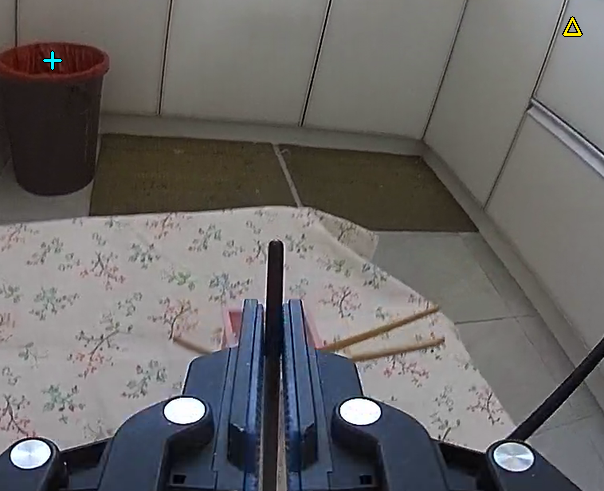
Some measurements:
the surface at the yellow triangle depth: 866 millimeters
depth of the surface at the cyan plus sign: 996 millimeters
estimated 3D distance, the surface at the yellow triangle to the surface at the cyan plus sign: 1189 millimeters
